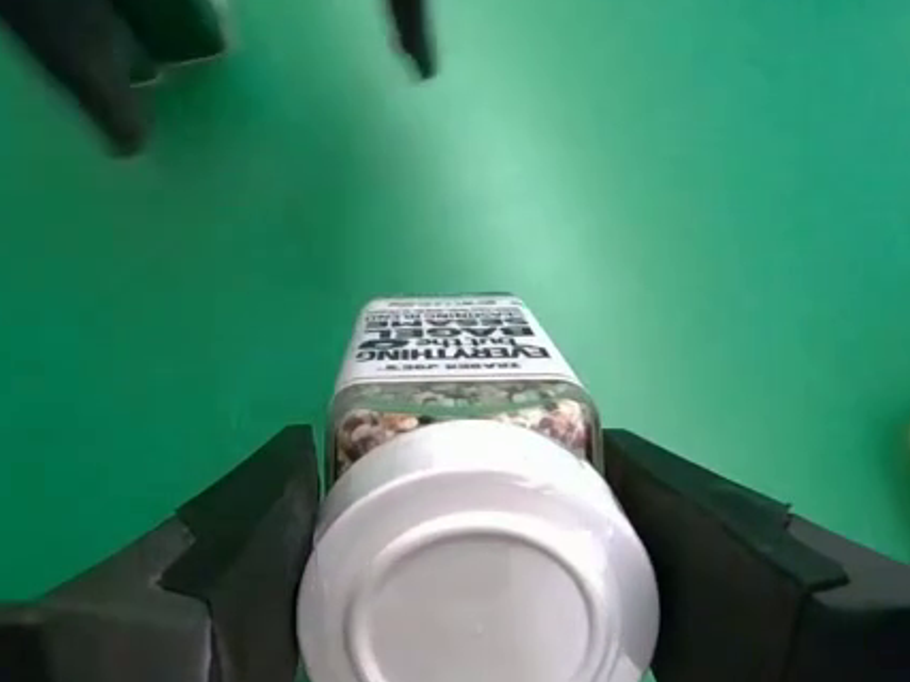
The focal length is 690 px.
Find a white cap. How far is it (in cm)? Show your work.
Position in the image: (478, 612)
Edge pixels: (307, 569), (651, 569)
Apparent size = 651 - 307 = 344 px
Actual size ~ 4.0 cm
Depth = focal length * actual size / apparent size = 690 * 4.0 / 344 = 8.0 cm
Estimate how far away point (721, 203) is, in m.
0.31
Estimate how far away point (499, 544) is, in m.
0.08
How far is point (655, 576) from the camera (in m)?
0.08
